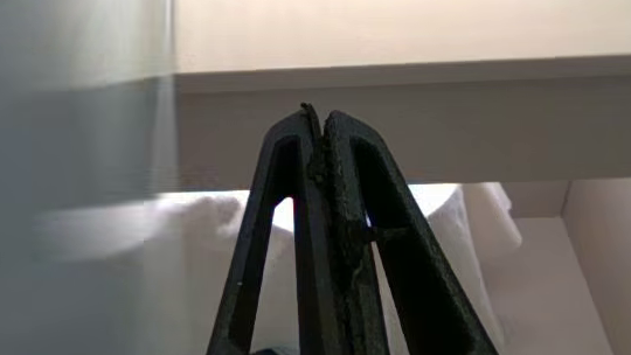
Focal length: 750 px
Operator: depth from camera for the spot at pixel (610,188)
A rough figure will do.
Robot: 87 centimetres
Operator: For this image, is the spot at pixel (624,311) less than 100 centimetres away from the camera? Return a boolean.
Robot: true
Operator: depth of the spot at pixel (580,307)
A rough figure will do.
Robot: 92 centimetres
Operator: I want to know how far the spot at pixel (616,103) is from the camera. A rough figure will do.
Robot: 47 centimetres
Operator: If I'm looking through this camera, how far away is the spot at pixel (242,41)? A rough figure will do.
Robot: 46 centimetres
Operator: Who's closer to the camera, the spot at pixel (236,129) or the spot at pixel (463,236)?
Robot: the spot at pixel (236,129)
